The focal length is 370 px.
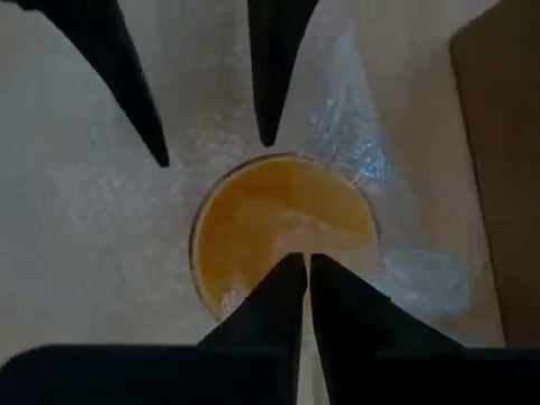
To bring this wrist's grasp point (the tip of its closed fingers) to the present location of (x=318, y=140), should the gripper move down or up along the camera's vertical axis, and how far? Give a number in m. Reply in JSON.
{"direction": "up", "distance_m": 0.065}

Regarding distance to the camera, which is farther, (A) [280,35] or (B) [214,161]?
(B) [214,161]

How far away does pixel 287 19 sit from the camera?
0.442 ft

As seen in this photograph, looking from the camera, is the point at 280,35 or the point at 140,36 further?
the point at 140,36

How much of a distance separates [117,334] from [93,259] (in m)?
0.055

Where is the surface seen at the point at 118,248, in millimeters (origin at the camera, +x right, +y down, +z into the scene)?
(-104, 31, 249)

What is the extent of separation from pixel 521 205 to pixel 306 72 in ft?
0.574

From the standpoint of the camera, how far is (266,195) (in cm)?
16.3

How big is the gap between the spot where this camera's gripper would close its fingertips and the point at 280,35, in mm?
87

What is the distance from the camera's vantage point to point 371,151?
274 millimetres

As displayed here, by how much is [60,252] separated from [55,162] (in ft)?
0.200

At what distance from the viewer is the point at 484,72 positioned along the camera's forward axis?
0.824 feet

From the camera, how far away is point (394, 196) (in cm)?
27.7

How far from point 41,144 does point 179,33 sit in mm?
121

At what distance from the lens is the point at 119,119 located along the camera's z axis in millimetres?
249

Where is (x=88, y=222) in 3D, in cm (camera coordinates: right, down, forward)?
(-12.4, 1.3, 24.7)

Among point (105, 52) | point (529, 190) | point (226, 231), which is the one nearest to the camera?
point (105, 52)

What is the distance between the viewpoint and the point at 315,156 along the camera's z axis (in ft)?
0.880

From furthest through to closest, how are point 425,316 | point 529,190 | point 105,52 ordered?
point 425,316 > point 529,190 > point 105,52

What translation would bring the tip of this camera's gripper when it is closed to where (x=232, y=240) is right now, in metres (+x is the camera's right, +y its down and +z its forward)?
(-0.027, -0.002, 0.052)

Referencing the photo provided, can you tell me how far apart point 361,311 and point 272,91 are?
0.107m

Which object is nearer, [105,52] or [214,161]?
[105,52]

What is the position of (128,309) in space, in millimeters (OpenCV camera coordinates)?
(-98, 74, 250)

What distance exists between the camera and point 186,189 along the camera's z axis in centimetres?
25.5

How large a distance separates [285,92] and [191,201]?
129mm

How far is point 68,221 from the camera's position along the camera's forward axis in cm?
24.5

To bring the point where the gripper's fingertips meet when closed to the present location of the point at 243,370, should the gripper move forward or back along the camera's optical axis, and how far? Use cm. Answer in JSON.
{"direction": "back", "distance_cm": 7.6}
